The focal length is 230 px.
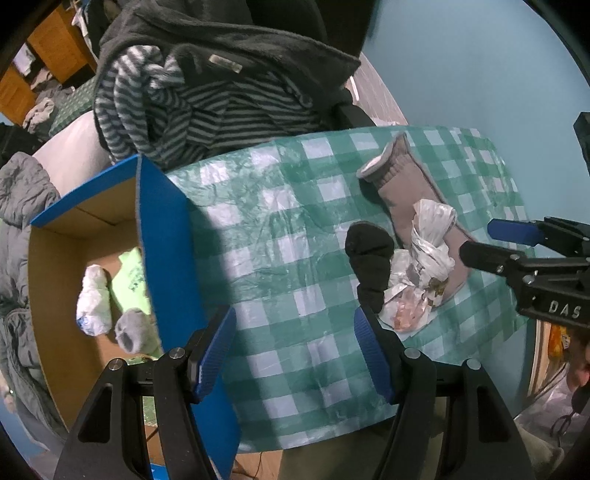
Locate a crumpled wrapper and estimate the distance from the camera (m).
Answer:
(406, 311), 0.213 m

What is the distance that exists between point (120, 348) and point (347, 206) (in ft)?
1.18

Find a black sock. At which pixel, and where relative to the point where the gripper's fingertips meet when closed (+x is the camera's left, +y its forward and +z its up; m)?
[370, 258], offset (-0.078, 0.091, 0.024)

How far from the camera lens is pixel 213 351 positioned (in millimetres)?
83

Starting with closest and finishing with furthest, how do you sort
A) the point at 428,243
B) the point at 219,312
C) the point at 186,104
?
the point at 219,312 → the point at 428,243 → the point at 186,104

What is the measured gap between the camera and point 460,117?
0.40 metres

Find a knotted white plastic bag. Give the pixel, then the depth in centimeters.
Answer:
(431, 243), 19.0 centimeters

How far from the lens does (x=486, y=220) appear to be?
267 mm

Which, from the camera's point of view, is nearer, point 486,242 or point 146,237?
point 146,237

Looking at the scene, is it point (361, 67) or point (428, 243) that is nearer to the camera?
point (428, 243)

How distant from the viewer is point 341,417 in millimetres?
217

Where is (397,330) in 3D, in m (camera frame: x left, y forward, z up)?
(-0.115, 0.221, -0.091)

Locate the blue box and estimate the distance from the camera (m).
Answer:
[166,236], 0.180 m

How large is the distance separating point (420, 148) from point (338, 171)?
150 millimetres

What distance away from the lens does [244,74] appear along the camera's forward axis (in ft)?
1.03

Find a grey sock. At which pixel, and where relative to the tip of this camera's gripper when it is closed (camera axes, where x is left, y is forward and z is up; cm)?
(131, 331), offset (17.6, 5.6, -5.5)

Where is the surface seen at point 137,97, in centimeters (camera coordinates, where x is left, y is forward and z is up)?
(26.1, 24.6, 25.3)

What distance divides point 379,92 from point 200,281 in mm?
950

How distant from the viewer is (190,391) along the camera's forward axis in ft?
0.20

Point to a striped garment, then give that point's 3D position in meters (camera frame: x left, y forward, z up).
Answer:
[206,107], at (0.174, 0.364, 0.281)

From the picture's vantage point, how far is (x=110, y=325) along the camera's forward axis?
20.7cm

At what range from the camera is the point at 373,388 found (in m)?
0.23

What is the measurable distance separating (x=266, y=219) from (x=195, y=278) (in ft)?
0.34
